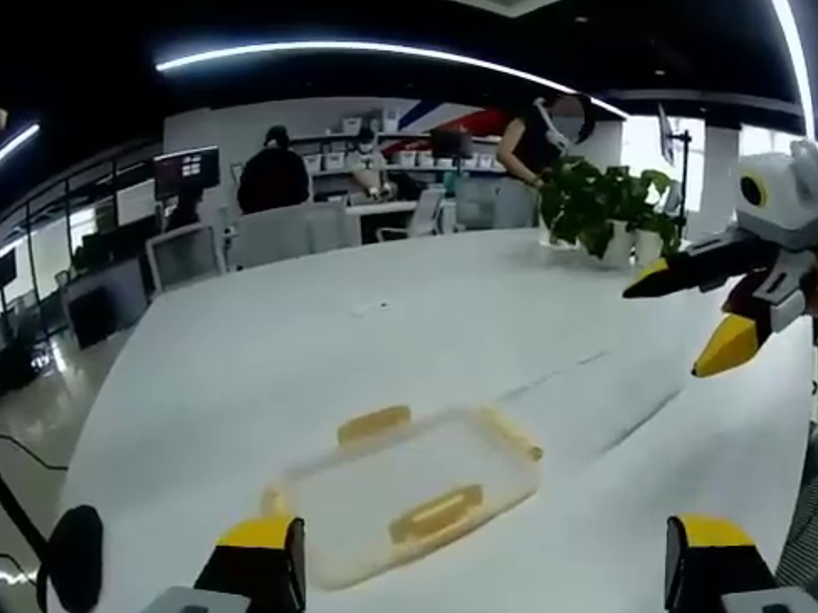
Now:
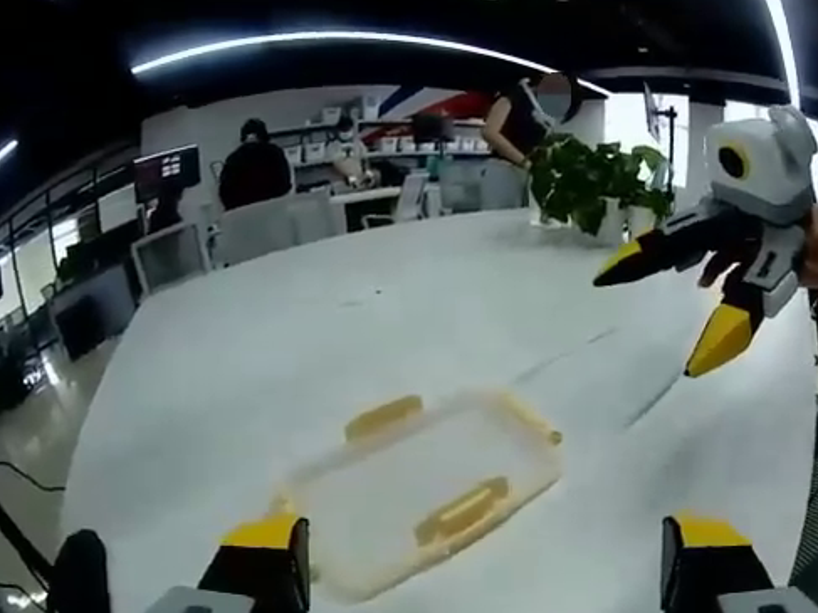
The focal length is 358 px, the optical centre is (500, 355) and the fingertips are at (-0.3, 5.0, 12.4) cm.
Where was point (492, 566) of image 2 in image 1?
[462, 568]
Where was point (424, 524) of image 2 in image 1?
[397, 523]
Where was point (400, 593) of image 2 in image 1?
[375, 586]
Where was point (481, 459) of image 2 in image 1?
[460, 468]
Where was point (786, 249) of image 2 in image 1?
[796, 270]
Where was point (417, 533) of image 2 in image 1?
[391, 531]
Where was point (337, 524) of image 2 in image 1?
[323, 519]
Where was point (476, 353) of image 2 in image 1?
[470, 369]
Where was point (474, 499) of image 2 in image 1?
[446, 504]
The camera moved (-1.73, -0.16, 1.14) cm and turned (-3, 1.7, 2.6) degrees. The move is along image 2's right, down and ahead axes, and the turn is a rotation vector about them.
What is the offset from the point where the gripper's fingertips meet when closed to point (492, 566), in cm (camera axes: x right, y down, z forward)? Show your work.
Same point in image 1: (462, 568)
Lens distortion: too large to triangulate
Depth by eye ≈ 17.1 cm
Right of the camera ≈ -0.4 cm
Down from the camera ≈ 11.6 cm
From the fingertips = (right, down, depth) - fingertips = (-0.4, 11.6, 17.1) - (-0.3, 5.0, 12.4) = (-0.1, 6.6, 4.7) cm
Between the fingers? no
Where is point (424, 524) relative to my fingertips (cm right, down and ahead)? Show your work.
Same point in image 1: (397, 523)
Lens distortion: too large to triangulate
Depth by eye ≈ 16.2 cm
Right of the camera ≈ -3.9 cm
Down from the camera ≈ 8.5 cm
From the fingertips = (right, down, depth) - fingertips = (-3.9, 8.5, 16.2) - (-0.3, 5.0, 12.4) = (-3.6, 3.5, 3.8) cm
Between the fingers? no
